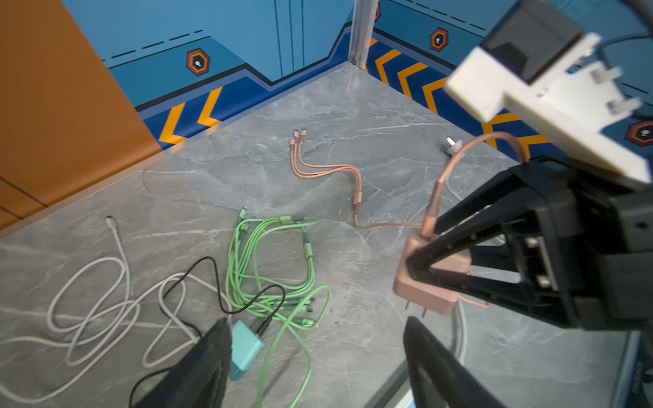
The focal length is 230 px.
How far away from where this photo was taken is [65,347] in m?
0.280

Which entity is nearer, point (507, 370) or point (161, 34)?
point (507, 370)

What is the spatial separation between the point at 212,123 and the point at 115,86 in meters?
0.178

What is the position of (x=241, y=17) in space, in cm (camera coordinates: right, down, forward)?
(-14.8, -32.8, 44.1)

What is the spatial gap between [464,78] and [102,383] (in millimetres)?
438

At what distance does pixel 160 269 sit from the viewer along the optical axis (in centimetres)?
33.5

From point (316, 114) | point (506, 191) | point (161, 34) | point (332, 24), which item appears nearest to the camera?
point (506, 191)

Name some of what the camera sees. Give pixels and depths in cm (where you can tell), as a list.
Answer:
- pink plug (436, 297): 15.5 cm
- pink cable (358, 198)

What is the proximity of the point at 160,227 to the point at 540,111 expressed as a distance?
452 mm

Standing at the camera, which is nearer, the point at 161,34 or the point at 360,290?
the point at 360,290

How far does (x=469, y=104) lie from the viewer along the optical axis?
0.379ft

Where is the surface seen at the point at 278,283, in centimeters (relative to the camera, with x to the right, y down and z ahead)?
(-5.6, 10.9, 31.9)

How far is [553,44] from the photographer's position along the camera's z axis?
100 millimetres

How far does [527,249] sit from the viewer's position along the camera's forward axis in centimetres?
11.5

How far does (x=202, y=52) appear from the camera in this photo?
1.407 feet

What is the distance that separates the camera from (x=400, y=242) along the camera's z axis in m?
0.372

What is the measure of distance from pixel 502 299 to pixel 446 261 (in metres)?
0.032

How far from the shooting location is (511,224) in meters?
0.113
